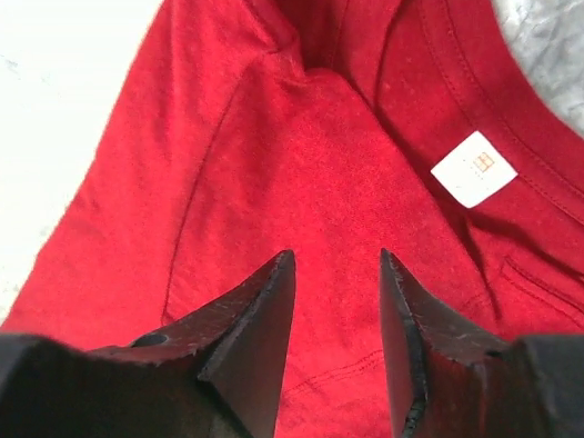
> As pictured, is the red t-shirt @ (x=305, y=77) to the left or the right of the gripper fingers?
Left.
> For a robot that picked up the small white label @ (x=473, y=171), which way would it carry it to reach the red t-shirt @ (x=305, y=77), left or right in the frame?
Left.
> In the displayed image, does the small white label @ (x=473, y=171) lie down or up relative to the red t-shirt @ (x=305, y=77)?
Down.
